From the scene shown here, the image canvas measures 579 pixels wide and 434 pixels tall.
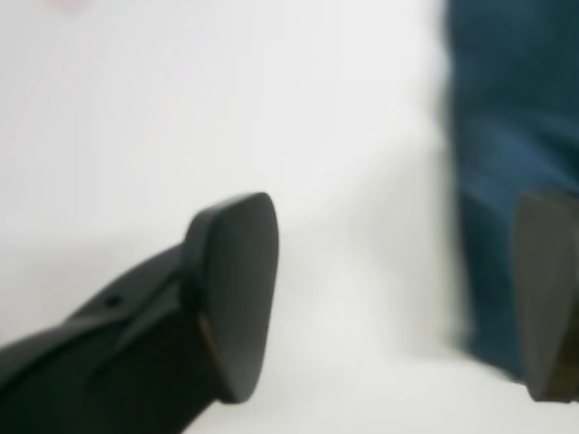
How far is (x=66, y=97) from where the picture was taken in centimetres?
28.7

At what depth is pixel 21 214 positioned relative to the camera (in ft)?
1.069

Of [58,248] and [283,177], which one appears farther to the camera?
[58,248]

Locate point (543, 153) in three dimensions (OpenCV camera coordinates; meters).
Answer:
(0.089, -0.023, 0.161)

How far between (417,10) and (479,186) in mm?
69

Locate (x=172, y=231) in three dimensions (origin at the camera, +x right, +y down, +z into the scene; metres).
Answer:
(-0.056, 0.008, 0.268)

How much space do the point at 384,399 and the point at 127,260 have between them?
156 millimetres

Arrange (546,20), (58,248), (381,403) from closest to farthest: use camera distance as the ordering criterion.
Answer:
(546,20) → (381,403) → (58,248)

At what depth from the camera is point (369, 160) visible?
0.203 meters

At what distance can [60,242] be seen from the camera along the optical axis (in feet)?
1.030

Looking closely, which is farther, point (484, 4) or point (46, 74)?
point (46, 74)

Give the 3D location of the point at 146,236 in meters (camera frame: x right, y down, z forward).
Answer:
(-0.070, 0.011, 0.278)

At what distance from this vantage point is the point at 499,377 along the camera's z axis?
0.622ft

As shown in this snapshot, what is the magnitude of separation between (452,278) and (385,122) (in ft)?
0.226

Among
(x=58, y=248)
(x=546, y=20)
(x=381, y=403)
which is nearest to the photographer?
(x=546, y=20)

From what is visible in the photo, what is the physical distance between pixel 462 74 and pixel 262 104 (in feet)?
0.291

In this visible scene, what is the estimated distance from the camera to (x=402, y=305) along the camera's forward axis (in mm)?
207

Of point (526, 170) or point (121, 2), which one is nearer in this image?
point (526, 170)

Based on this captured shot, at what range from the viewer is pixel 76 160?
0.293 m

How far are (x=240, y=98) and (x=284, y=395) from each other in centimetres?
14.5

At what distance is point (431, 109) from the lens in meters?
0.184

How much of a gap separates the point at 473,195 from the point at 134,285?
132mm

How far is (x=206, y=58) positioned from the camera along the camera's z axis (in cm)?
23.6
